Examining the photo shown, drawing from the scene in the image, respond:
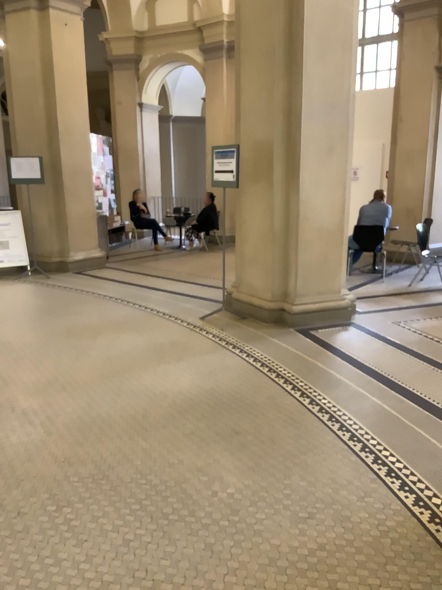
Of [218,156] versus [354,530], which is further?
[218,156]

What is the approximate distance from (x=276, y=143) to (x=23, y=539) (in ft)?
13.3

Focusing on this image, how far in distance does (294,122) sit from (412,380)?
266cm

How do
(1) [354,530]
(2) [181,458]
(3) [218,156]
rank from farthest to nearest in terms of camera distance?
(3) [218,156], (2) [181,458], (1) [354,530]

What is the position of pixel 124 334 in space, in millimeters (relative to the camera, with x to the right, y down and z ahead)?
(-951, 398, 4820)

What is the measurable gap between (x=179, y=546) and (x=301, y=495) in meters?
0.66

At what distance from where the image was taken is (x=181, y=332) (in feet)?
16.0

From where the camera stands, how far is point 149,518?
2.28 meters

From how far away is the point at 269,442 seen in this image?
2910mm

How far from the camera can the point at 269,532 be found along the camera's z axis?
2189 mm

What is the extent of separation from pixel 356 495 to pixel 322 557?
0.47m

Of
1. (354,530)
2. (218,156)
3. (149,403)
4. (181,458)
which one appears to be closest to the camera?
(354,530)

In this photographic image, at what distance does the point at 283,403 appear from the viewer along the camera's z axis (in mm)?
3412

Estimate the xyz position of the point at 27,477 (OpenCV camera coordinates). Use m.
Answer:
(-1.02, 0.96, 2.59)

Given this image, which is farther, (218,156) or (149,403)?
(218,156)

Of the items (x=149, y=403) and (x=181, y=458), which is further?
(x=149, y=403)

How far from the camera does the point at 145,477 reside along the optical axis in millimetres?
2586

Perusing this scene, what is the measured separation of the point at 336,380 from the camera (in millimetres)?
3764

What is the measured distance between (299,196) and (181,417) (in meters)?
2.59

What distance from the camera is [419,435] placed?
117 inches

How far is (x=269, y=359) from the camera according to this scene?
4203mm

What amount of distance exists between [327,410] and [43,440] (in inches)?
70.8

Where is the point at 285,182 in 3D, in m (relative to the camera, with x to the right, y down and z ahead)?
(0.64, -1.11, 4.97)
